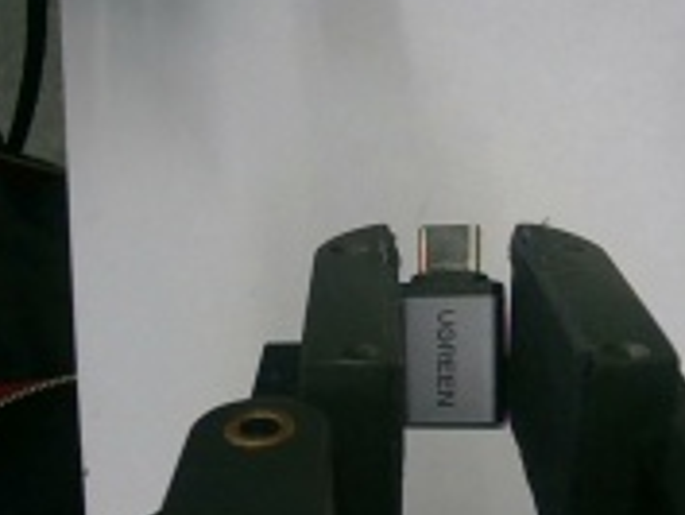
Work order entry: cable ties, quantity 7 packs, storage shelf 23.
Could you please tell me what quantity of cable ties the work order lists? The work order lists 7 packs of cable ties.
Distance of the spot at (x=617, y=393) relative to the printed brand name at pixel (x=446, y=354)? 23mm.
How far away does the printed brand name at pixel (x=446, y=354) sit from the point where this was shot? 94mm.
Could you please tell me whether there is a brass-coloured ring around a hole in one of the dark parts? Yes, there is.
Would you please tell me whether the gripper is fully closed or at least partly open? The gripper is partly open, with its jaws apart on either side of a small item.
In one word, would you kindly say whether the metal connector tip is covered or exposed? Exposed
